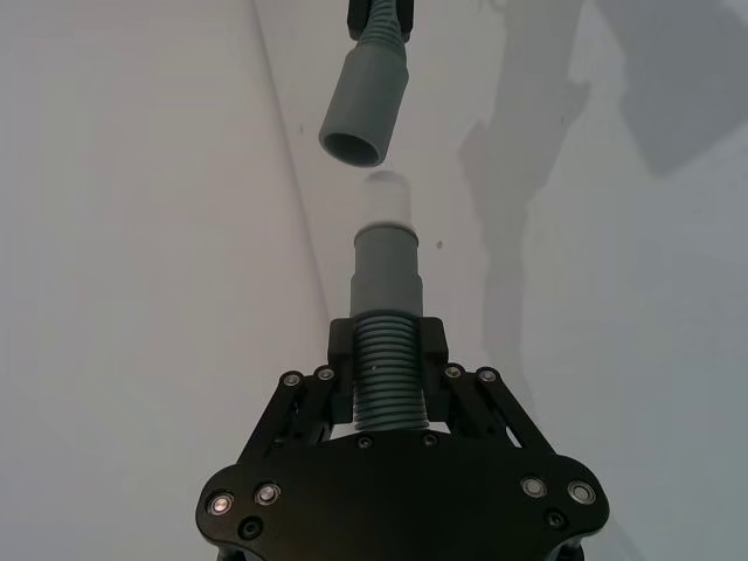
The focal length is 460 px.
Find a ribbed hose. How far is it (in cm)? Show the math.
Position in the image: (388, 392)
Opposite edges: (357, 373), (419, 370)
Size in pixels = sqrt((419 - 357)^2 + (373 - 370)^2) = 62 px
Real size: about 2.0 cm
Distance = focal length * real size / size in pixels = 460 * 2.0 / 62 = 14.8 cm
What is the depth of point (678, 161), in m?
0.210
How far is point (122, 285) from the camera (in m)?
0.389
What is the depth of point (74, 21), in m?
0.485
